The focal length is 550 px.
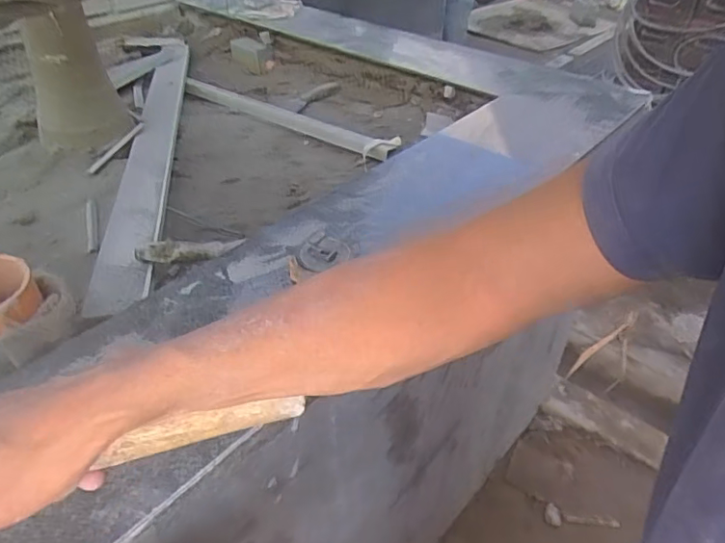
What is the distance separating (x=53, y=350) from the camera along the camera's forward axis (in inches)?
22.48

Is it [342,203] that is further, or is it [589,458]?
[589,458]

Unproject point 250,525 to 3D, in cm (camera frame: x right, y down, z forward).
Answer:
(-11.7, 26.4, 57.0)

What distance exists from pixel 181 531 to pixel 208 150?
83.0cm

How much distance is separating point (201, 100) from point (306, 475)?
1050 millimetres

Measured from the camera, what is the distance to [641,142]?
250mm

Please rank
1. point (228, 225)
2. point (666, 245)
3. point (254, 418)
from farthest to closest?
point (228, 225) → point (254, 418) → point (666, 245)

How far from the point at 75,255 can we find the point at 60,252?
0.02 meters

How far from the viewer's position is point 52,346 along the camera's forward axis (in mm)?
591

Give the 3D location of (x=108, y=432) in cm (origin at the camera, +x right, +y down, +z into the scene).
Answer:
(-14.4, 9.2, 31.2)

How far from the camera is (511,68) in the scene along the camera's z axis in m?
1.41

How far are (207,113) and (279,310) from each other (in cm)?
112.4

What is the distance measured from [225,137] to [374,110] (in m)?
0.38

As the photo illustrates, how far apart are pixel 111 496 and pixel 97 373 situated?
0.18 metres

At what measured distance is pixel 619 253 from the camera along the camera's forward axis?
261mm

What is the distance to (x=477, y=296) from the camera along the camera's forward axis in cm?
32.8

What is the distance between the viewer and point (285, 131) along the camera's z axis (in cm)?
120.6

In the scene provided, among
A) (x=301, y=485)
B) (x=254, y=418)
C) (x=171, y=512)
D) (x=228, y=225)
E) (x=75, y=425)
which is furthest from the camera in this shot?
(x=228, y=225)

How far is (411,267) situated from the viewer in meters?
0.33

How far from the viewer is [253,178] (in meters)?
1.06

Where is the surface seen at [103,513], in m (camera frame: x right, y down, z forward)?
(-0.204, 0.191, 0.432)

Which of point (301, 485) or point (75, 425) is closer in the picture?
point (75, 425)
